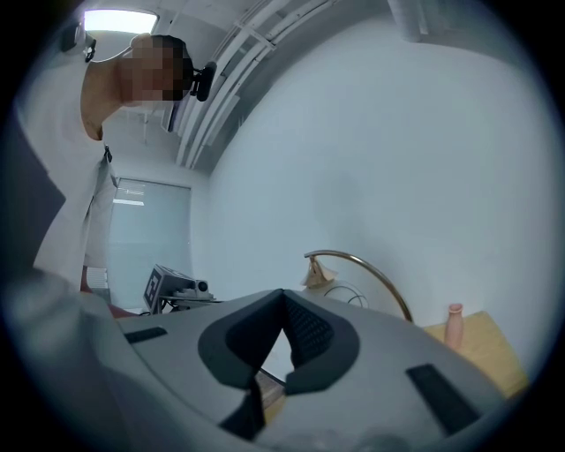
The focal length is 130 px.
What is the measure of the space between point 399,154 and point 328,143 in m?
0.330

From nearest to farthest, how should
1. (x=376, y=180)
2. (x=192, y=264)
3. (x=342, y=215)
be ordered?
1. (x=376, y=180)
2. (x=342, y=215)
3. (x=192, y=264)

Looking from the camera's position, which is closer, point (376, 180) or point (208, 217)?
point (376, 180)

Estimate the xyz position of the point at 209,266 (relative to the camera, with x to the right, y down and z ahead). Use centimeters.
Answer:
(-103.5, 59.1, 167.1)

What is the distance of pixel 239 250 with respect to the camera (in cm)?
111.4

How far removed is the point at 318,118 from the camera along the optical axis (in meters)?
0.633

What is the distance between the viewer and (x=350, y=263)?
50.1 cm

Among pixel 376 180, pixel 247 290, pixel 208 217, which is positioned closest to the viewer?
pixel 376 180

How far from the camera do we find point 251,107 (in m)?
1.238

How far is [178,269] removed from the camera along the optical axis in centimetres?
144.5

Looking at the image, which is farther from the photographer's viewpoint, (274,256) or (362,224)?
(274,256)

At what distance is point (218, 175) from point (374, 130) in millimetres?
1814

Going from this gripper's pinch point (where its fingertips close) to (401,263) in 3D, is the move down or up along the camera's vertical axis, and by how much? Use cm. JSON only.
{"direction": "down", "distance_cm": 8.8}

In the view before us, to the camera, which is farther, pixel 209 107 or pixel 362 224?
pixel 209 107

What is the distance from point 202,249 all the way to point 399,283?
2.010 meters

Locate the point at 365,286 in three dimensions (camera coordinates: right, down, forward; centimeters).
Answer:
(32.1, 24.8, 45.0)

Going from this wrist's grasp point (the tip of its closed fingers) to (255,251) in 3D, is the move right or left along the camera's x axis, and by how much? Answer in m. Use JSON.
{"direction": "left", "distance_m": 0.202}

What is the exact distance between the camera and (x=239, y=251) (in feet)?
3.653

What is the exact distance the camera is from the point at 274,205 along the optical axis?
83.4cm

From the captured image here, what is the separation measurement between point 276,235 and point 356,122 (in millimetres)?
735

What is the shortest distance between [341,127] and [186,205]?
208.1 centimetres

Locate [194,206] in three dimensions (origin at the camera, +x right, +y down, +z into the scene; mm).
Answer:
(-1320, -259, 1748)

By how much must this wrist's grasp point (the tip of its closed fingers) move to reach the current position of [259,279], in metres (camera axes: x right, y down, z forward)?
(-0.165, 0.343, 0.792)

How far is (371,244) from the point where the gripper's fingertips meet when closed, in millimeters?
483

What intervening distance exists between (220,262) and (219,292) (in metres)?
0.409

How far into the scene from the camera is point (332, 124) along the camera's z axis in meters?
0.573

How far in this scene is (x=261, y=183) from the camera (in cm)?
94.7
